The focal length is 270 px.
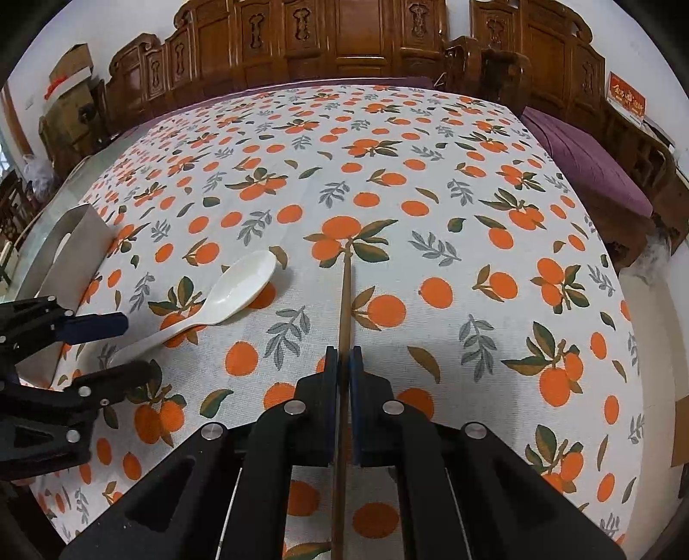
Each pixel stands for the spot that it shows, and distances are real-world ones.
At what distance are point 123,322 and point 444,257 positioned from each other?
230 millimetres

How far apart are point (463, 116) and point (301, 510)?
0.477 meters

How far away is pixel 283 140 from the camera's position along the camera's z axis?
0.280m

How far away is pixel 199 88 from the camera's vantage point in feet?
3.003

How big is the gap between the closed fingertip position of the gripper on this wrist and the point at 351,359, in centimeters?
1.9

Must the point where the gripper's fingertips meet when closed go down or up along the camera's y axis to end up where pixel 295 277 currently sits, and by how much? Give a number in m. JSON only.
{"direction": "up", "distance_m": 0.045}

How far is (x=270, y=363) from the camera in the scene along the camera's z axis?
138 millimetres

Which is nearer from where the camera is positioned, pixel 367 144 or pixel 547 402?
pixel 547 402

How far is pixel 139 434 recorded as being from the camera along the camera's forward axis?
0.370 feet

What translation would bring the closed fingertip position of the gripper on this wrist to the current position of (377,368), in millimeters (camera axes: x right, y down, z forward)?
(17, 4, 4)

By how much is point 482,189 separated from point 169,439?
1.009ft

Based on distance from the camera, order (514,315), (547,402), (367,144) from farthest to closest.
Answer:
(367,144), (514,315), (547,402)

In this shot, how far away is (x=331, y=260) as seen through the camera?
17.2 cm

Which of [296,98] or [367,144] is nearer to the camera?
[367,144]

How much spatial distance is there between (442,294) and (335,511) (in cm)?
13.3

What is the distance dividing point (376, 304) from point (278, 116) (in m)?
0.347

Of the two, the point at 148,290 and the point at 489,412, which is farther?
the point at 148,290

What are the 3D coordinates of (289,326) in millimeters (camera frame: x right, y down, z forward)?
(-31, 20, 149)

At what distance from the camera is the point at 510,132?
28.7cm

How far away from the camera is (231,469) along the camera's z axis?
0.199ft

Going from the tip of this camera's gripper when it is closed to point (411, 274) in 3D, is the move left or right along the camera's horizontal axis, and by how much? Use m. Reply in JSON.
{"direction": "right", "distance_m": 0.042}

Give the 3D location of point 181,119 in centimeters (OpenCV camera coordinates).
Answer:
(-38.0, -40.2, 44.0)

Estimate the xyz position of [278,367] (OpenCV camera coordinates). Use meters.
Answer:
(-0.035, 0.041, 0.136)

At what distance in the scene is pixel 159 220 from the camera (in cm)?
22.1

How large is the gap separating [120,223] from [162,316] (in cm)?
19.1

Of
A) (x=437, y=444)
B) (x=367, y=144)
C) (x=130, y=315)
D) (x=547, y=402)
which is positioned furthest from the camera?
(x=367, y=144)

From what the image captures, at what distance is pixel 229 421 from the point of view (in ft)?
0.395
